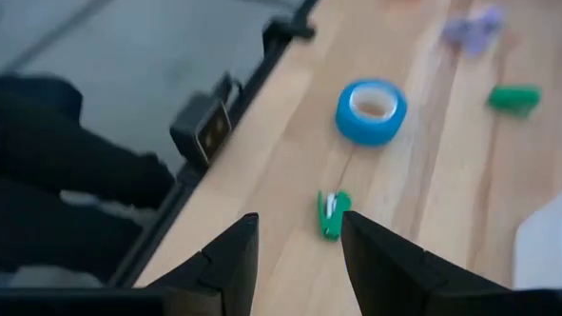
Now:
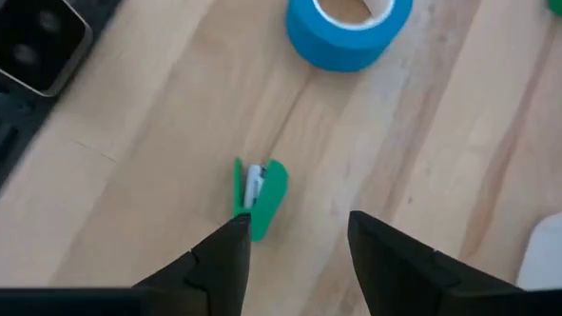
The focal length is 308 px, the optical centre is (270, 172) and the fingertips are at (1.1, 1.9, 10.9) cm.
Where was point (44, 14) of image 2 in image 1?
[219, 122]
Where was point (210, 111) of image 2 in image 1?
[298, 170]
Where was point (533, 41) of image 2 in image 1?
[486, 124]
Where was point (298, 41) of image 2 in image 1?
[344, 129]
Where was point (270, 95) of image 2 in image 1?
[332, 159]
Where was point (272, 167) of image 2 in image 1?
[340, 197]
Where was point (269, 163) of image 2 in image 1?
[338, 194]
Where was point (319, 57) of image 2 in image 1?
[359, 137]
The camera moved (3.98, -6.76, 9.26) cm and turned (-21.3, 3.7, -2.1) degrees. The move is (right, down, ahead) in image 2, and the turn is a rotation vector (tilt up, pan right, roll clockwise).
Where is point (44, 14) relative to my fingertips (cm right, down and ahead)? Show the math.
In image 1: (219, 122)
Lens distortion: small
With the camera's turn undone = (219, 122) rotated by (21.3, -3.7, 2.1) degrees = (193, -14)
Parallax in x = 193 − 44 = 149 px
Pixels from centre = 193 − 270 = -77 px
Depth = (focal length × move right − pixels from centre × move ahead) / parallax = (308 × 3.98 − (-77) × 9.26) / 149 = (1225.84 − (-713.02)) / 149 = 1938.86 / 149 = 13.0 cm
Right of the camera ≈ -9.7 cm
Down from the camera ≈ -6.7 cm
Offset = (right, down, depth) − fingertips = (-9.7, -6.7, 13.0) − (1.1, 1.9, 10.9) = (-10.8, -8.6, 2.1) cm
Between the fingers? no
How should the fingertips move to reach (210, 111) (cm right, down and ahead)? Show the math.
In image 1: (298, 170)
Lens distortion: small
With the camera's turn undone = (298, 170) rotated by (21.3, -3.7, 2.1) degrees = (281, 51)
Parallax in x = 281 − 210 = 71 px
Pixels from centre = 281 − 270 = 11 px
Depth = (focal length × move right − pixels from centre × move ahead) / parallax = (308 × 3.98 − 11 × 9.26) / 71 = (1225.84 − 101.86) / 71 = 1123.98 / 71 = 15.8 cm
Right of the camera = (x − centre x) × depth / focal length = (210 − 270) × 15.8 / 308 = -3.1 cm
Down from the camera = (y − centre y) × depth / focal length = (111 − 172) × 15.8 / 308 = -3.1 cm
Offset = (right, down, depth) − fingertips = (-3.1, -3.1, 15.8) − (1.1, 1.9, 10.9) = (-4.2, -5.0, 4.9) cm
Between the fingers? no
